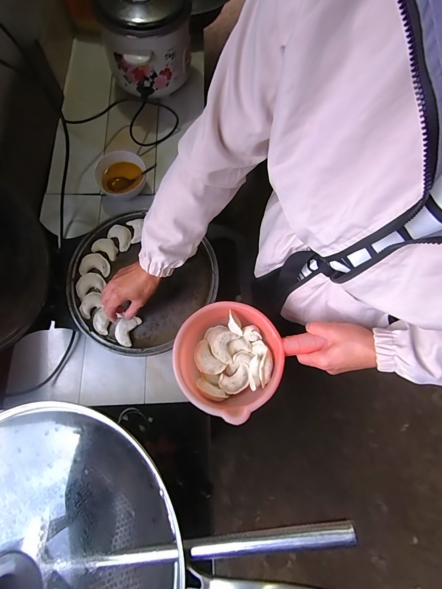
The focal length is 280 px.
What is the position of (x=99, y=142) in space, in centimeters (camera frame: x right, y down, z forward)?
(-34.5, -43.3, 74.1)

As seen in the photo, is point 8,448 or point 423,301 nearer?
point 423,301

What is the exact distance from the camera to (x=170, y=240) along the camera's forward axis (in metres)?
0.45

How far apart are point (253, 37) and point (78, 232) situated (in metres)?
0.61

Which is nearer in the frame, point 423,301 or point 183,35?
point 423,301

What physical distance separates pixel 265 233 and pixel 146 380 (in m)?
0.40

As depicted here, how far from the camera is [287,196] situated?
0.32 metres

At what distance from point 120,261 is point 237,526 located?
1.19 m

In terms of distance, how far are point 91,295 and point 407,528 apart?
1.51 metres

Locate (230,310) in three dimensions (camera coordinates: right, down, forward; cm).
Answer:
(1.5, 2.3, 52.0)

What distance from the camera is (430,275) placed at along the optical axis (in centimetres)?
23.9

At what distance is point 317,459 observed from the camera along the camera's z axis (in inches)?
50.75

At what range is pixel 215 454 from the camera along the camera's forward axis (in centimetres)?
126.2

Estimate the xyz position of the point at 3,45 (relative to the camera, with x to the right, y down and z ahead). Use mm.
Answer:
(-390, -447, 441)

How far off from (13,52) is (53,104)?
0.20 metres

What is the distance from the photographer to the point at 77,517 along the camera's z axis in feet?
1.41

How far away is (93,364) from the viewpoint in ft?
2.11

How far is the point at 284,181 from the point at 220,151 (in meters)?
0.10

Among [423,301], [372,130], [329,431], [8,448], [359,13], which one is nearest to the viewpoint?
[359,13]

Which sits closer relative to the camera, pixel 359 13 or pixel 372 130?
pixel 359 13

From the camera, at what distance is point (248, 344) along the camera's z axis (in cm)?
55.1

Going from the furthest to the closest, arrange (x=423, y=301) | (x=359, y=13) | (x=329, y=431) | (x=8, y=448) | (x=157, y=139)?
(x=329, y=431)
(x=157, y=139)
(x=8, y=448)
(x=423, y=301)
(x=359, y=13)

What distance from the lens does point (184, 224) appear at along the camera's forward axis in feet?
1.43
